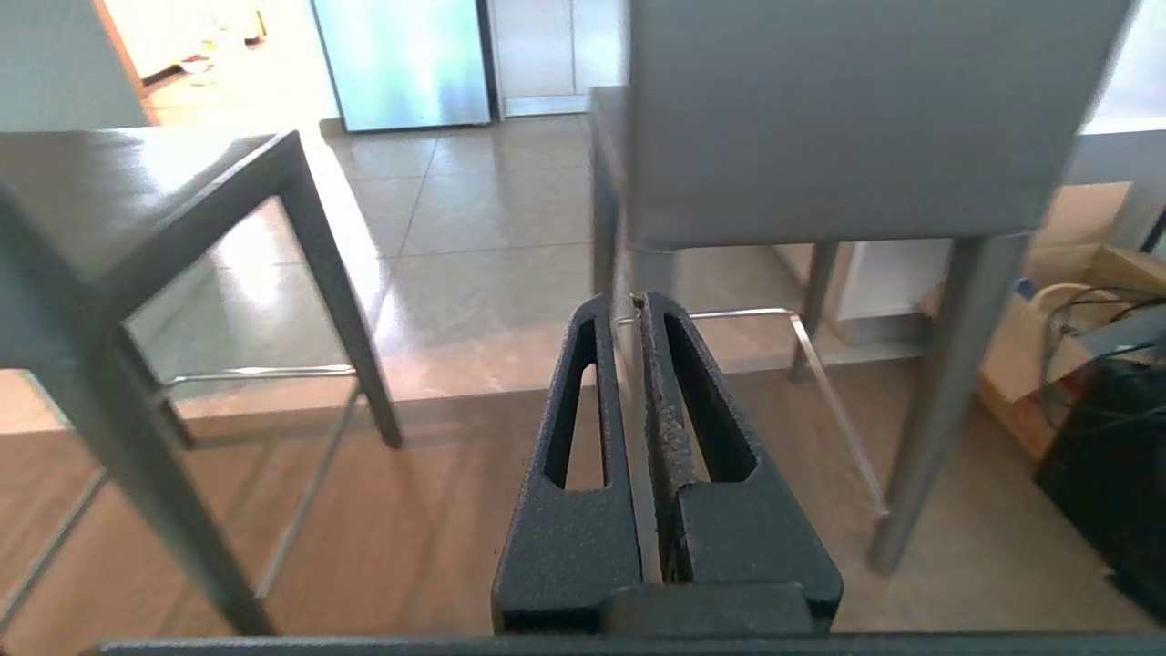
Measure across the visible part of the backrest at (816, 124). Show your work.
Real span ≈ 36.0 cm
Edges: (628, 124), (1079, 124)
Apparent span = 1079 - 628 = 451 px
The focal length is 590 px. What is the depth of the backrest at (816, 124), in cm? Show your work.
Distance from the camera = focal length * real span / apparent span = 590 * 36.0 / 451 = 47.1 cm
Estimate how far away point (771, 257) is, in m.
1.532
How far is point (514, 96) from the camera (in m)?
2.508
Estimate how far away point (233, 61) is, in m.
3.468
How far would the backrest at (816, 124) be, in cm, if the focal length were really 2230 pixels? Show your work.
Distance from the camera = focal length * real span / apparent span = 2230 * 36.0 / 451 = 178.0 cm
